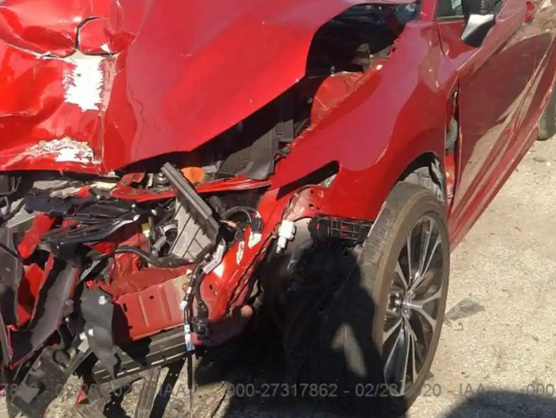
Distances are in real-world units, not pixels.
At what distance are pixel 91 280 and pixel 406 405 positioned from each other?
4.09ft

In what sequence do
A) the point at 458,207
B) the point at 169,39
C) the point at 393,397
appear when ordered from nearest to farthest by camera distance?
1. the point at 169,39
2. the point at 393,397
3. the point at 458,207

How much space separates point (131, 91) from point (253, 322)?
2.85ft

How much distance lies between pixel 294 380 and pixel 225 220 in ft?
2.10

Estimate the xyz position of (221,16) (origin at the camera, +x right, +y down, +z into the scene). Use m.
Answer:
(-0.17, -0.59, 2.52)

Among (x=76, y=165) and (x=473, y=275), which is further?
(x=473, y=275)

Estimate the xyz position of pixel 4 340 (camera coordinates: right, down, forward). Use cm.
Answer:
(-81, 39, 242)

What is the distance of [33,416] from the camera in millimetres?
2643

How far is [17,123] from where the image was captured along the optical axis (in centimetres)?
254

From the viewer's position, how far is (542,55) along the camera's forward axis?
4.56 meters

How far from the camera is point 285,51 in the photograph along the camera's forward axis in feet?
7.90

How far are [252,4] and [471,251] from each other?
7.51 ft

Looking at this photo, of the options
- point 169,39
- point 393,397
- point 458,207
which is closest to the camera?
point 169,39

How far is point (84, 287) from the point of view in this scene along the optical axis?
8.46 ft

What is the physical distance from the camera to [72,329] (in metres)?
2.60

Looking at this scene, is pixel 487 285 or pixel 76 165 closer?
pixel 76 165

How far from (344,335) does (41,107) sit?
123cm

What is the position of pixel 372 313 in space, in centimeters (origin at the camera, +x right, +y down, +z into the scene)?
(31, 34, 276)

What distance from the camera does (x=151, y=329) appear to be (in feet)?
8.46

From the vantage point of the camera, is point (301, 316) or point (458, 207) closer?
point (301, 316)

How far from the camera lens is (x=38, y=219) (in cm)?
260

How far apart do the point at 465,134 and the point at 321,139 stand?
1.02 meters

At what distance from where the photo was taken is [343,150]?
2.63 m
